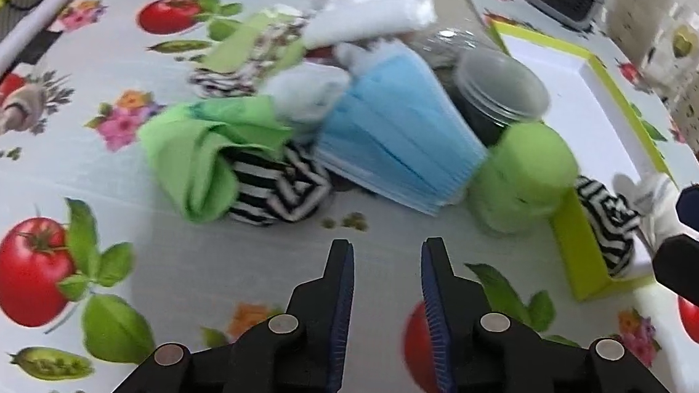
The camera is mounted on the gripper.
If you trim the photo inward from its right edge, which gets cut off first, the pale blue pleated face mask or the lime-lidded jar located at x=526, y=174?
The lime-lidded jar
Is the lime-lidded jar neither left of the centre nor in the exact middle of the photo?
Yes
